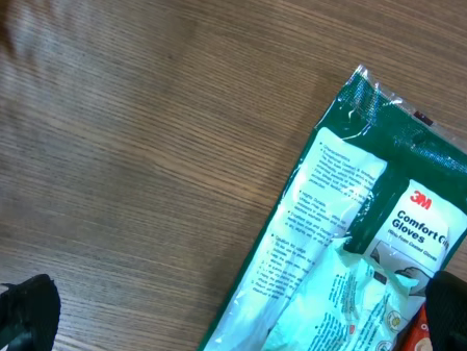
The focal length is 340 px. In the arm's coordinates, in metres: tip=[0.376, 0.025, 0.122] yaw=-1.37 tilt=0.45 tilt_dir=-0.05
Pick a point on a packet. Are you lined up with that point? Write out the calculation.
Packet: pixel (387, 186)
Where the gripper would land: (224, 218)
Error right in the image ~ 0.109 m
Error up in the image ~ 0.023 m
Image right, in the arm's axes = (cos(yaw), sin(yaw)) = (cos(-1.37), sin(-1.37)) = (0.199, -0.980)
Image up, in the arm's axes = (-sin(yaw), cos(yaw)) = (0.980, 0.199)
Move = error right * image right + error up * image up = 0.109 * (0.199, -0.980) + 0.023 * (0.980, 0.199) = (0.044, -0.102) m
New position = tip + move = (0.376, 0.025) + (0.044, -0.102) = (0.420, -0.077) m
Distance to move = sqrt(0.044**2 + (-0.102)**2) = 0.111 m
Lined up (within 0.02 m)? 0.111 >= 0.02, so no
